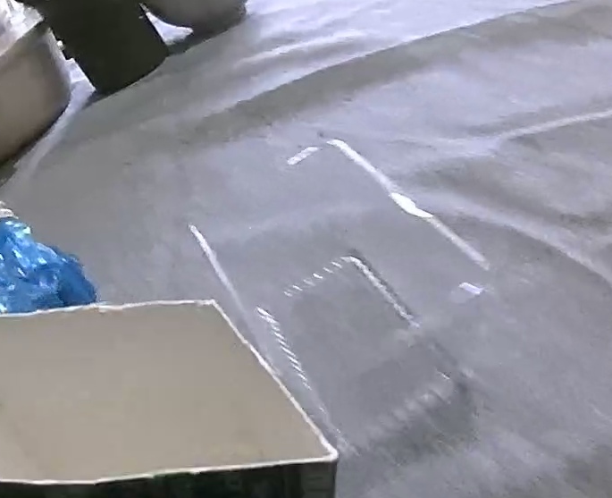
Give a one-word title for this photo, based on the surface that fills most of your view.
Cloth
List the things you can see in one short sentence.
I can see an open box, crinkled blue plastic, a clear plastic item, a dark object and parts of rounded containers on a grey cloth.
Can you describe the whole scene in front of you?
I'm looking down at a wrinkled grey cloth with a clear, see-through plastic item lying on it, its edges catching the light. An open box with a pale inside is at the lower left, with crinkled blue plastic behind it. A dark object and parts of rounded containers show at the upper left.
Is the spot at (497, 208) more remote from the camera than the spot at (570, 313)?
yes
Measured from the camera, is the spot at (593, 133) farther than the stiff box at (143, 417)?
yes
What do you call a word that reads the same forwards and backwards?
A palindrome
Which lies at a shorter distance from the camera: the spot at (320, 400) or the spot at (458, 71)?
spot at (320, 400)
